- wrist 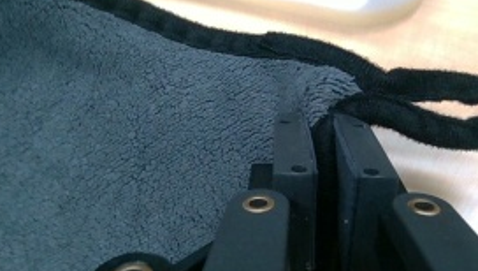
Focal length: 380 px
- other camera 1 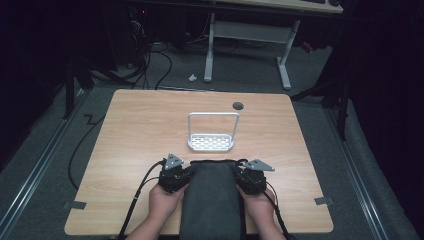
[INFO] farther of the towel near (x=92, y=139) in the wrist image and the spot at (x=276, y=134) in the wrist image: towel near (x=92, y=139) in the wrist image
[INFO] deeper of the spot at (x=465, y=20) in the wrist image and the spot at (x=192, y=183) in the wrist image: spot at (x=465, y=20) in the wrist image
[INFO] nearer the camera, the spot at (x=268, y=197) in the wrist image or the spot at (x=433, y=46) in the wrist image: spot at (x=268, y=197) in the wrist image
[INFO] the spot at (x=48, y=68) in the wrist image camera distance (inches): 5.9
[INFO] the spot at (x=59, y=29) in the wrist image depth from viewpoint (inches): 5.5
